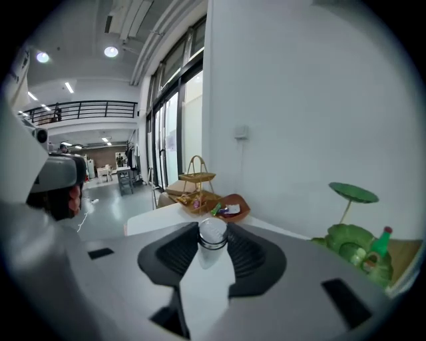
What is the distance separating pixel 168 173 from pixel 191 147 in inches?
42.09

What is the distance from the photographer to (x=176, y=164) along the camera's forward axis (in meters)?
1.91

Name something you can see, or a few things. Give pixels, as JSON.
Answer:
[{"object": "small clear bottle", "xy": [214, 243]}, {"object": "leaf dish", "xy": [346, 243]}]

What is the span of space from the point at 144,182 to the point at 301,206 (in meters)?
4.21

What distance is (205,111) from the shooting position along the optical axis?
78.9 centimetres

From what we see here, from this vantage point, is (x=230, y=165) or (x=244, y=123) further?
(x=230, y=165)

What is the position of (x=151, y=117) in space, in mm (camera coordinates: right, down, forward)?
(-1824, -1619, 2492)

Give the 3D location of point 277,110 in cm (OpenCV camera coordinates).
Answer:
(35.8, -35.0, 45.9)

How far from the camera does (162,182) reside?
2.54 meters

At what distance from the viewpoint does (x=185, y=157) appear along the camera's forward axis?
173.3 cm

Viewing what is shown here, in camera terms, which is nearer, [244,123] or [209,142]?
[244,123]

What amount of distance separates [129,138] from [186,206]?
4.98m

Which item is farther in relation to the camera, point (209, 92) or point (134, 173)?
point (134, 173)

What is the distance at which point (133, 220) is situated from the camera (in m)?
0.46

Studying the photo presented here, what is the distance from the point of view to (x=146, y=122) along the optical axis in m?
3.08

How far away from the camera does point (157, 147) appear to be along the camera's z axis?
2524 mm

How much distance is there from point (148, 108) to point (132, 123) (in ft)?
3.90

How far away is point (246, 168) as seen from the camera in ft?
2.13
